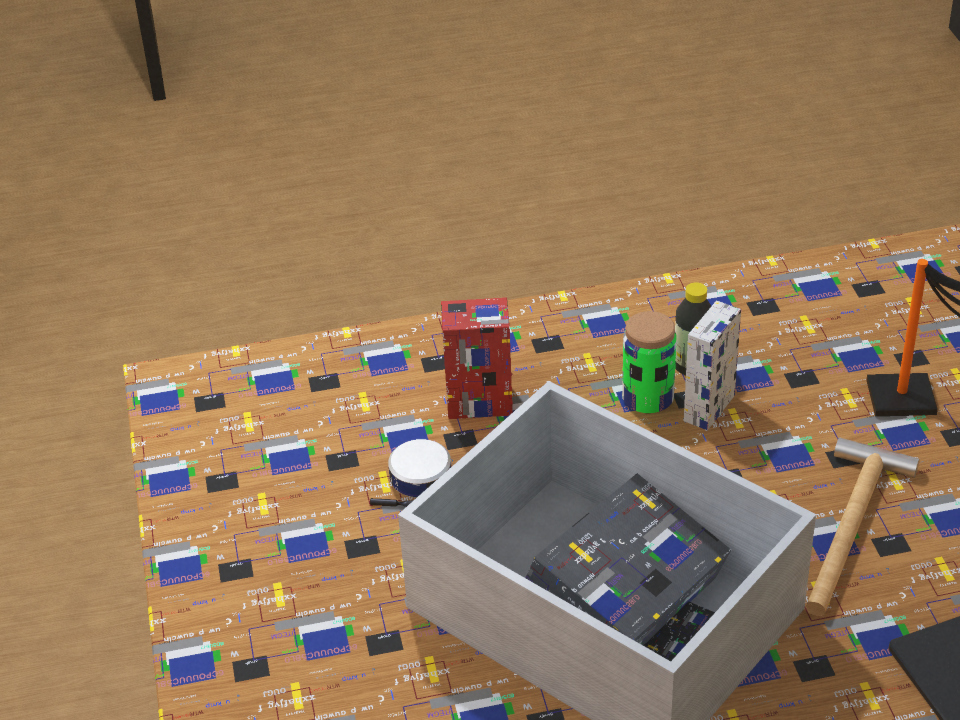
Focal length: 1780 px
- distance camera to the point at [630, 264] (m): 4.00
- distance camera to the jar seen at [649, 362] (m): 2.45
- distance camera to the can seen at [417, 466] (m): 2.40
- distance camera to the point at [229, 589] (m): 2.30
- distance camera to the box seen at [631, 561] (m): 2.18
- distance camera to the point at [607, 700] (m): 2.07
